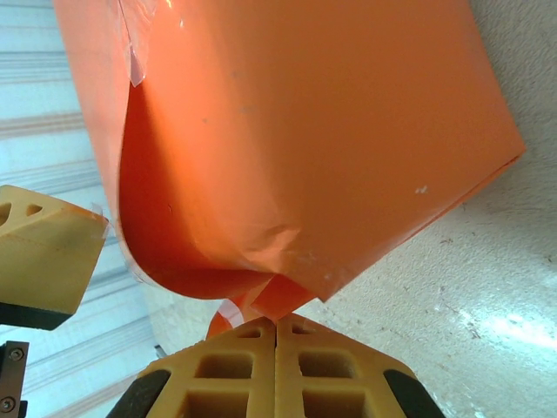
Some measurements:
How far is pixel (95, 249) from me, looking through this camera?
124 millimetres
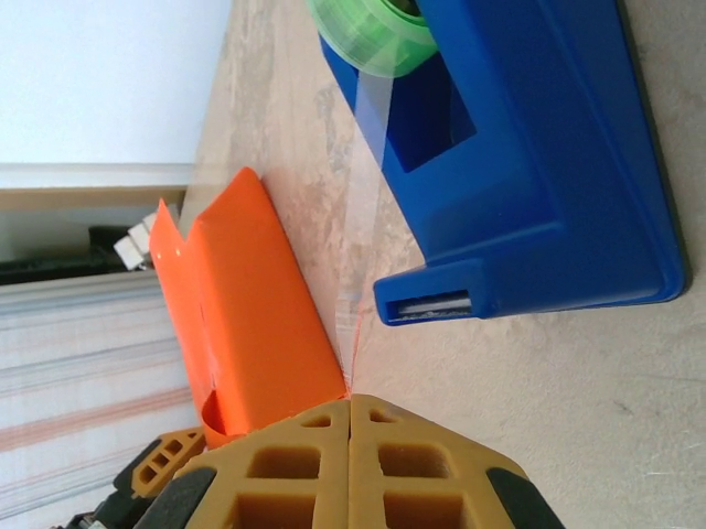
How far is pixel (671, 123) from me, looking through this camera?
115 millimetres
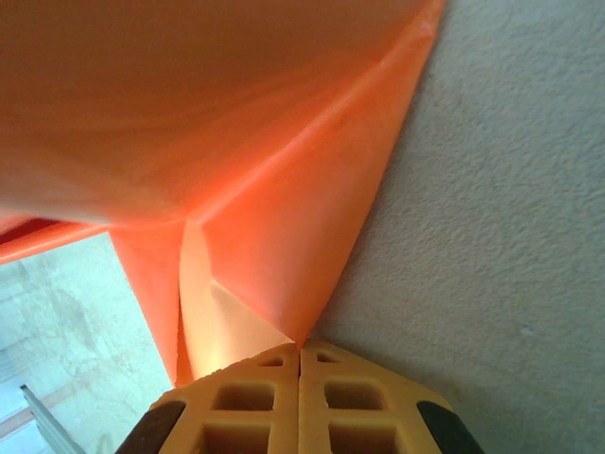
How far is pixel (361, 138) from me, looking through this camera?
65 millimetres
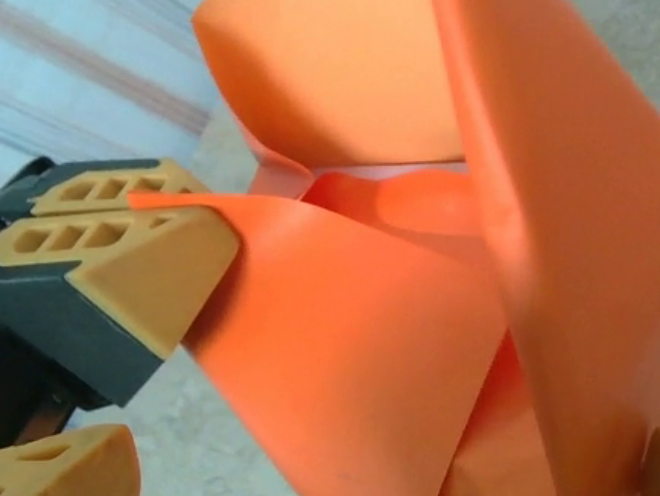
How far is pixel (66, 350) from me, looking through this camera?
173 millimetres
